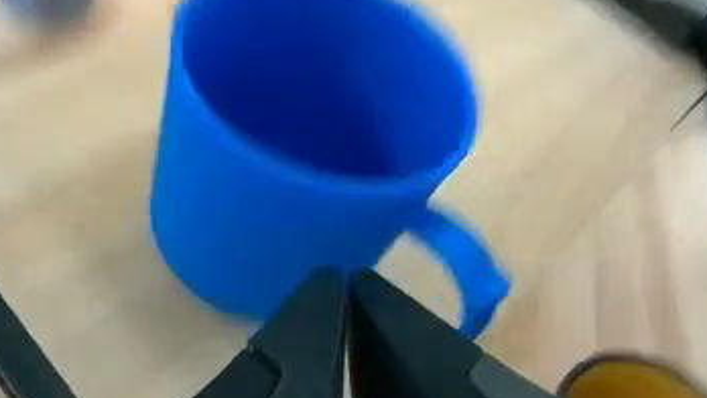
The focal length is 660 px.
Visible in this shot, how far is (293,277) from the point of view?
213mm

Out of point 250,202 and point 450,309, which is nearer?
point 250,202

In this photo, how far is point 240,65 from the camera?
223mm

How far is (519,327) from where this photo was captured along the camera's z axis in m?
0.488

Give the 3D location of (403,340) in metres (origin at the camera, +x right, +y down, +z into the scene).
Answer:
(0.006, 0.017, 0.079)

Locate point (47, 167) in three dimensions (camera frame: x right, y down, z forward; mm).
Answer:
(-125, -13, 258)

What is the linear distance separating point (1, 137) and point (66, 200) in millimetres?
41

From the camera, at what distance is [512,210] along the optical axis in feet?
1.125

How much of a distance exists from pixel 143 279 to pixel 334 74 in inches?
4.12

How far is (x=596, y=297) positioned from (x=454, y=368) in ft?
1.633

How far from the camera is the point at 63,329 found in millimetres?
221

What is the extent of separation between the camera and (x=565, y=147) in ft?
1.275

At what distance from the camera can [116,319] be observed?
230 mm

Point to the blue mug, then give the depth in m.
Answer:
[311, 133], 0.248 m

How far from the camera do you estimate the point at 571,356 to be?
48.9 cm

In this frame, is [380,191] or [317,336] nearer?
[317,336]

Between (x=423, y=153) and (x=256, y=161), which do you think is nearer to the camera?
(x=256, y=161)

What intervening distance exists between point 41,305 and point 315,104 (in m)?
0.122
